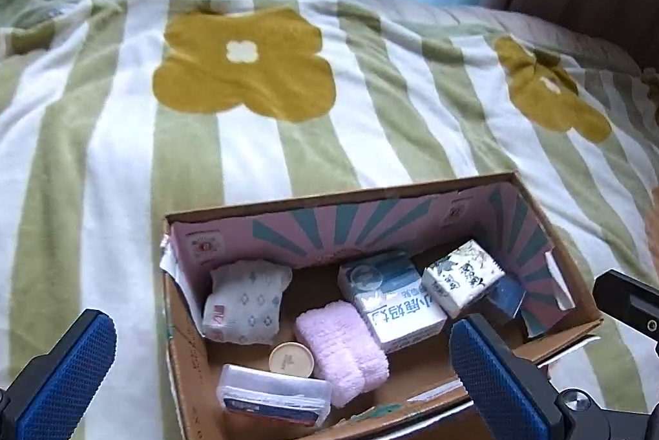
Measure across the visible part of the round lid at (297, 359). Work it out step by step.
True size ≈ 3.4 cm
Edge pixels: (269, 354), (314, 362)
Size in pixels = sqrt((314 - 269)^2 + (362 - 354)^2) = 46 px
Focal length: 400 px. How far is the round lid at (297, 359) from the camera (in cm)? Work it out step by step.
Distance from the camera = focal length * true size / size in pixels = 400 * 3.4 / 46 = 29.6 cm
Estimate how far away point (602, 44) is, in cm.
75.4
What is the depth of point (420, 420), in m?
0.195
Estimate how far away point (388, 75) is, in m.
0.546
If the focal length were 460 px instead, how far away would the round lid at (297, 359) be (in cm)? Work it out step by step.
Distance from the camera = focal length * true size / size in pixels = 460 * 3.4 / 46 = 34.0 cm
